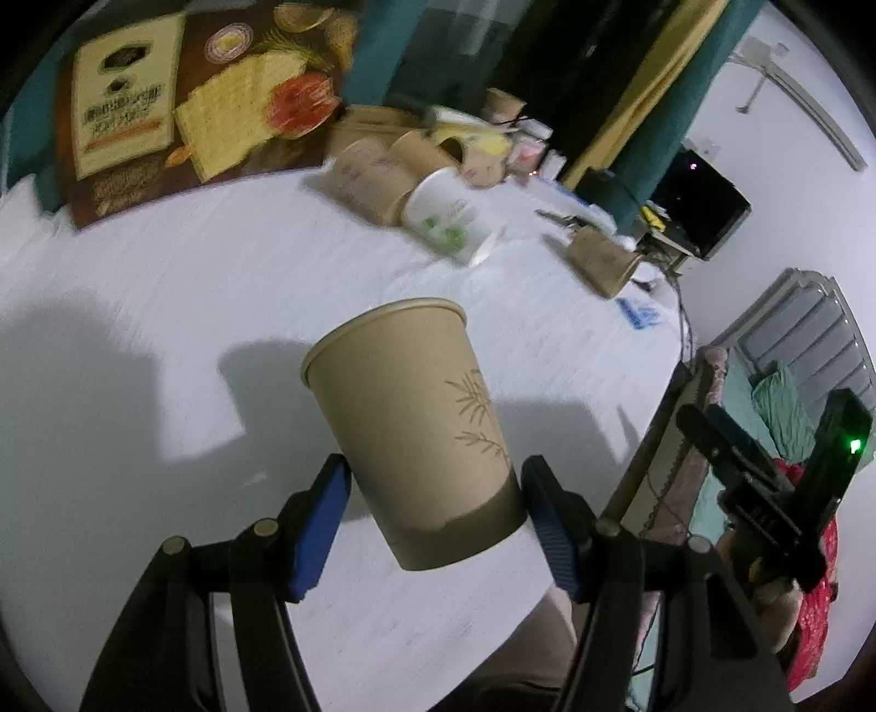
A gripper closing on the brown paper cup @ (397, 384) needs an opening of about 5.1 centimeters.
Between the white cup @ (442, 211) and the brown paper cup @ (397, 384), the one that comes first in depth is the brown paper cup.
